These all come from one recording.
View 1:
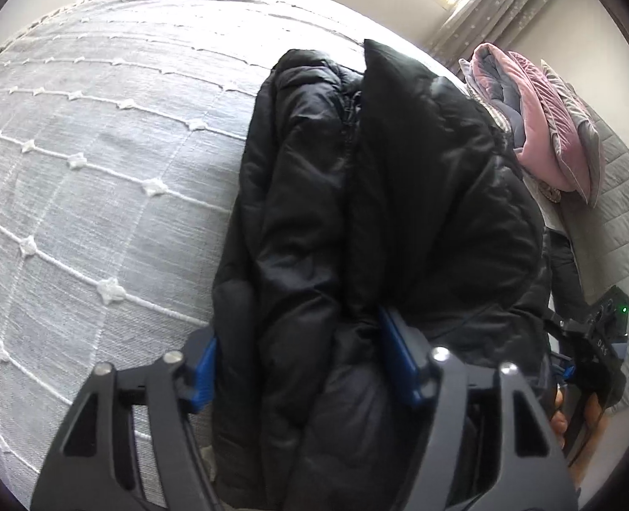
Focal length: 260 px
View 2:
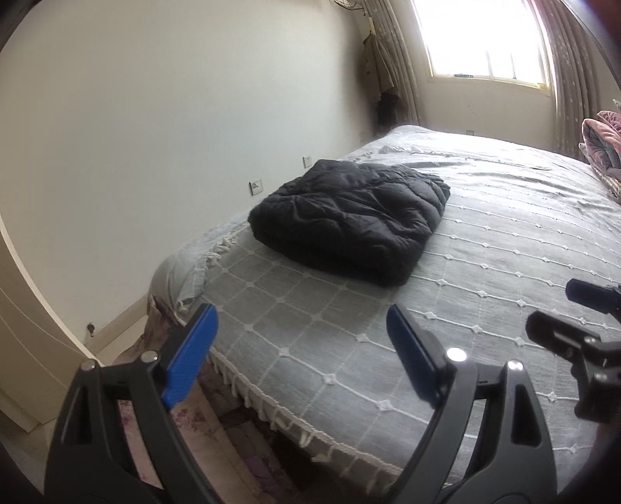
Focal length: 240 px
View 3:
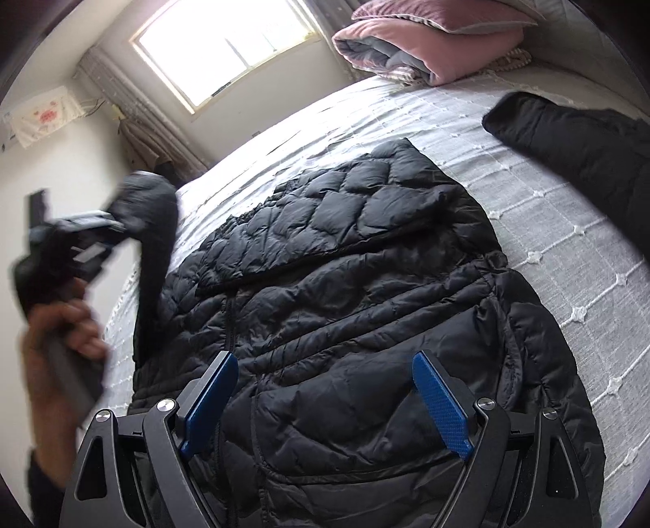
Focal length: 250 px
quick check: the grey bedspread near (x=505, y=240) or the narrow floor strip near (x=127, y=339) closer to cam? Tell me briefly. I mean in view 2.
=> The grey bedspread is the nearer one.
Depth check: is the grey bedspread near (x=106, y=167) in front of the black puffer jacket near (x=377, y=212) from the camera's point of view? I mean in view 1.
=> Nope.
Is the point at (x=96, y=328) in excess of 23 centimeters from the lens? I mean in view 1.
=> Nope.
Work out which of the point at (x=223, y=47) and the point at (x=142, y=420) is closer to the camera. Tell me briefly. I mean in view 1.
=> The point at (x=142, y=420) is nearer the lens.
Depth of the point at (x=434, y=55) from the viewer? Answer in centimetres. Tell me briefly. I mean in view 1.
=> The depth is 145.5 centimeters.
